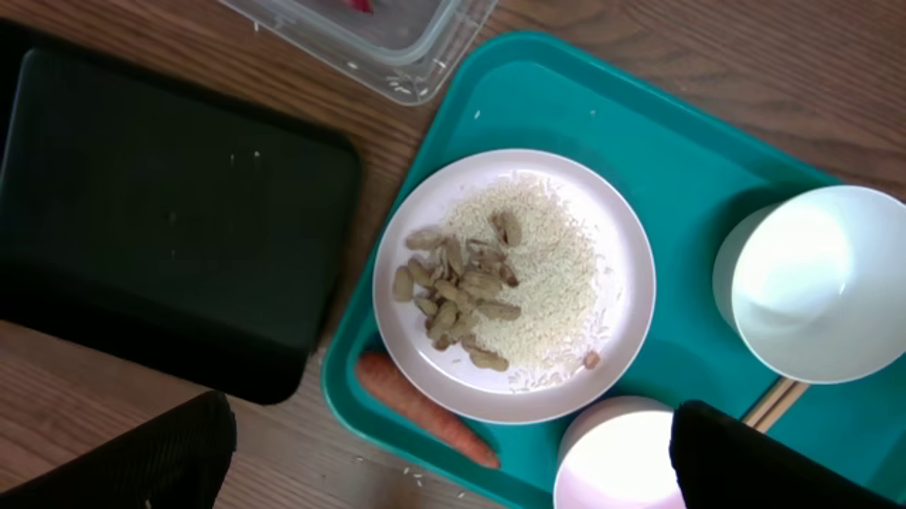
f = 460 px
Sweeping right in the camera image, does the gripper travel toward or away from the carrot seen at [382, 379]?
away from
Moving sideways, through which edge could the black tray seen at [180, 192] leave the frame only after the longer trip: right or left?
right
